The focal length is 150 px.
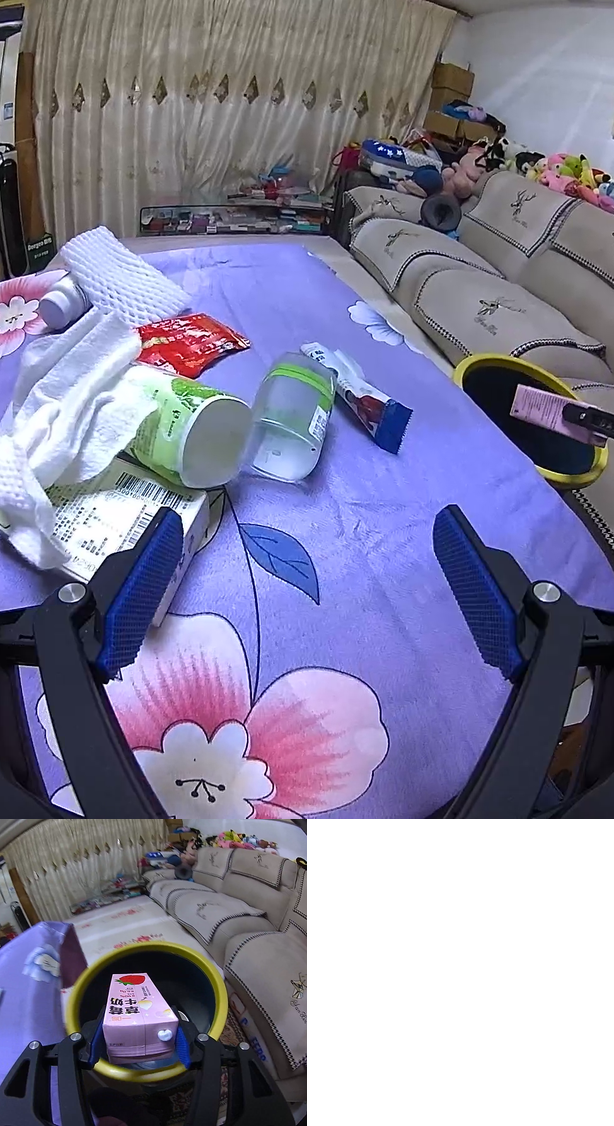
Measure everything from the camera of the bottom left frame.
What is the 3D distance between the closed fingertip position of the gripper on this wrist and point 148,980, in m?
0.04

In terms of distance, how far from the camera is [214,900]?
924 millimetres

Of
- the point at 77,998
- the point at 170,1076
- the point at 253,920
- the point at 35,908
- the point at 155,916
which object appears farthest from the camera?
the point at 35,908

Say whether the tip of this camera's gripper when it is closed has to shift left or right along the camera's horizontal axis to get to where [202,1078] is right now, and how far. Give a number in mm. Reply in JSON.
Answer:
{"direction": "right", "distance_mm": 35}

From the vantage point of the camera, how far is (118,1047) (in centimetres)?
8.7

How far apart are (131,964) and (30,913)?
9.301 feet

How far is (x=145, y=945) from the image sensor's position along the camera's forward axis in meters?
0.27

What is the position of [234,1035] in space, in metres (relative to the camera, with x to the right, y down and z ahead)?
(0.501, 0.377, 0.727)

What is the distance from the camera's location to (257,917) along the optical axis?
74.1 cm

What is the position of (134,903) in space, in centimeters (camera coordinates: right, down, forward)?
(-26.1, -98.8, 190.4)

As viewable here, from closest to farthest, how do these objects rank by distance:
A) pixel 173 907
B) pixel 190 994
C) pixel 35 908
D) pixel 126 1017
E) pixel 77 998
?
pixel 126 1017 < pixel 77 998 < pixel 190 994 < pixel 173 907 < pixel 35 908

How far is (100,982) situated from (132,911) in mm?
1608

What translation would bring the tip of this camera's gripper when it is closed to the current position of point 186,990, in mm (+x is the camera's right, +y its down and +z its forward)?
(76, -2, 148)

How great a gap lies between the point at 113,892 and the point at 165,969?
2.42 m

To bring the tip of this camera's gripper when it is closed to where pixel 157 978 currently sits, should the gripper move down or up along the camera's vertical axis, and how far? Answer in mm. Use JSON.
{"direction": "up", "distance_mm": 26}

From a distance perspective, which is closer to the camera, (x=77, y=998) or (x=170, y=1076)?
(x=170, y=1076)

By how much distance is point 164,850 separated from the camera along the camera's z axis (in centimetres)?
188.3

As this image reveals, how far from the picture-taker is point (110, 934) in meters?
1.33

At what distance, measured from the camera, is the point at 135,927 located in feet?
4.45

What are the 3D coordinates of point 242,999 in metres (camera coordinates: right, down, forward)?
(0.487, 0.145, 0.668)

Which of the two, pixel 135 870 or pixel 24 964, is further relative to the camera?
pixel 135 870

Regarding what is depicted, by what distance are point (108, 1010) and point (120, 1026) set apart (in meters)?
0.02

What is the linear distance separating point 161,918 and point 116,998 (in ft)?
4.75

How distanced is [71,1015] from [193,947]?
0.97 metres

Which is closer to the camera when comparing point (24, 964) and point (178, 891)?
point (24, 964)

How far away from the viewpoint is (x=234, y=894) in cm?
105.7

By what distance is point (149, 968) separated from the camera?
0.960ft
